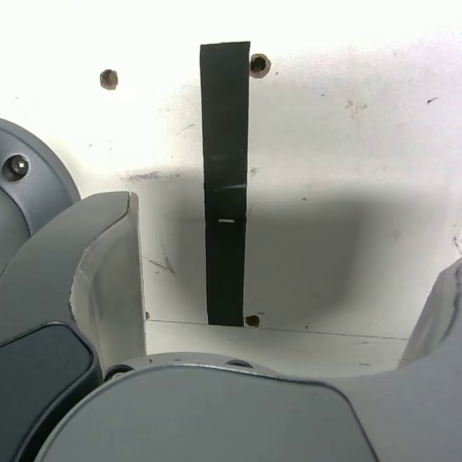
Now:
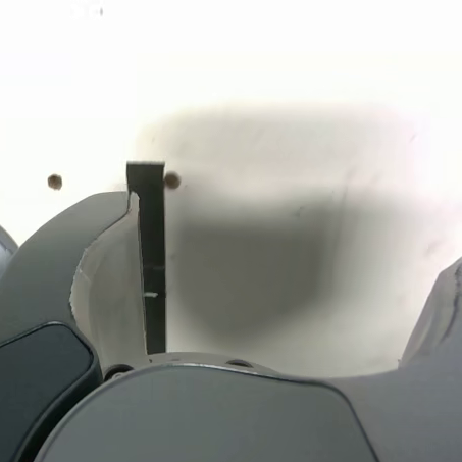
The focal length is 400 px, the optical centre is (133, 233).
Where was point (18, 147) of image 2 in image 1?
[64, 36]
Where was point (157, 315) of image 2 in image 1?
[232, 243]
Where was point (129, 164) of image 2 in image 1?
[203, 48]
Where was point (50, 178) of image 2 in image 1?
[102, 76]
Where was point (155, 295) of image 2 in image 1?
[231, 222]
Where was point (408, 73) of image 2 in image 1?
out of view
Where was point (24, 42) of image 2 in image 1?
out of view
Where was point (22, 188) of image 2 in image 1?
[70, 91]
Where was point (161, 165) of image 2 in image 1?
[245, 46]
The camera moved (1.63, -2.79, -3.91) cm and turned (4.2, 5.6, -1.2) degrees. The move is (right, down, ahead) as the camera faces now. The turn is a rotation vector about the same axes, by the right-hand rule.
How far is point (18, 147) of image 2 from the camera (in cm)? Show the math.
In image 1: (64, 36)
Lens distortion: small
With the camera's turn undone = (64, 36) rotated by (-4.2, -5.6, 1.2) degrees = (30, 66)
Shift in y = 66 - 147 = -81 px
Pixels from centre = 66 - 233 = -167 px
Depth = (focal length · move down - pixels from centre · move ahead) / shift = (400 · (-2.79) - (-167) · (-3.91)) / (-81) = (-1116 - 652.97) / (-81) = -1768.97 / (-81) = 21.8 cm
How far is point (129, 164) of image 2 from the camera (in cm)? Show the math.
In image 1: (203, 48)
Lens distortion: small
With the camera's turn undone = (203, 48) rotated by (-4.2, -5.6, 1.2) degrees = (165, 86)
Shift in y = 86 - 164 = -78 px
Pixels from centre = 86 - 233 = -147 px
Depth = (focal length · move down - pixels from centre · move ahead) / shift = (400 · (-2.79) - (-147) · (-3.91)) / (-78) = (-1116 - 574.77) / (-78) = -1690.77 / (-78) = 21.7 cm
